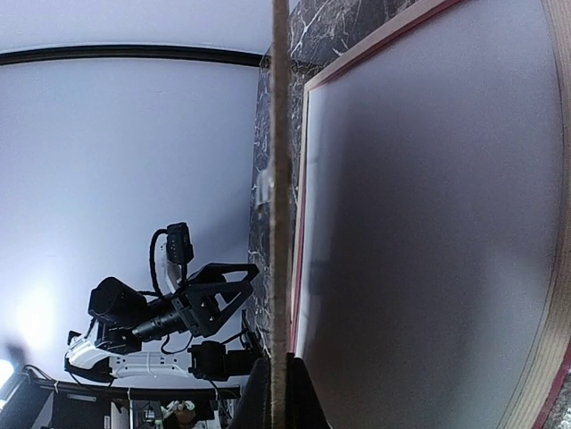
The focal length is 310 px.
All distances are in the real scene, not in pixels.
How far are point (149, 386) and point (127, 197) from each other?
1.900 feet

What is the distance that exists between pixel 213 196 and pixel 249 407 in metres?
0.769

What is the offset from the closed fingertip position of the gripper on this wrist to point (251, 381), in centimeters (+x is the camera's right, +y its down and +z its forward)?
(-0.8, -0.6, -1.8)

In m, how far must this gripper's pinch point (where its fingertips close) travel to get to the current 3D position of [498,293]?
0.124

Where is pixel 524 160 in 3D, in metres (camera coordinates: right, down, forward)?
(0.125, -0.028, 0.118)

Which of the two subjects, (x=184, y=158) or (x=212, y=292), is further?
(x=184, y=158)

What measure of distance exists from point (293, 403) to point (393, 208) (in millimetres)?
193

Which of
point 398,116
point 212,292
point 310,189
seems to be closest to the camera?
point 398,116

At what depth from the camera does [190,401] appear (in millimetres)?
830

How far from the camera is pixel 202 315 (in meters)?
0.359

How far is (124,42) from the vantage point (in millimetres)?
675

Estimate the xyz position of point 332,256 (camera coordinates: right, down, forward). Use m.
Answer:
(0.061, 0.045, 0.332)

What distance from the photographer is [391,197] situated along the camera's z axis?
0.766ft

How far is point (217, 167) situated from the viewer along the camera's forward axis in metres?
0.805

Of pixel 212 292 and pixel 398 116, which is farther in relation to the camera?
pixel 212 292

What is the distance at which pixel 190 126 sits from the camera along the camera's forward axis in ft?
2.560

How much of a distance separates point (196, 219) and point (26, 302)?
605mm

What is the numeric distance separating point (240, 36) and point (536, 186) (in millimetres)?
744

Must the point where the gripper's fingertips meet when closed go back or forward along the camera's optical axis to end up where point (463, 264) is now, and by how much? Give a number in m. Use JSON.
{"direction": "forward", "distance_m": 0.064}

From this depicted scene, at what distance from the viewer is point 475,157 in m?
0.151

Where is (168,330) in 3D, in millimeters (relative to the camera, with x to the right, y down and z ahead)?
(-159, 167, 404)

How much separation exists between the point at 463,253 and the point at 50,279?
3.112 ft

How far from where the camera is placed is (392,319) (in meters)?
0.221

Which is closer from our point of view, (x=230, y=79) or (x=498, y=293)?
(x=498, y=293)

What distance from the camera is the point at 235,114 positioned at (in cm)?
80.8

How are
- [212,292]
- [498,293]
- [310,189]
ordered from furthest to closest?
1. [310,189]
2. [212,292]
3. [498,293]

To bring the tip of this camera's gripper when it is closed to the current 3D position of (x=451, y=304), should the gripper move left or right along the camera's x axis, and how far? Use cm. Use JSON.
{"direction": "right", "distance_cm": 10.8}
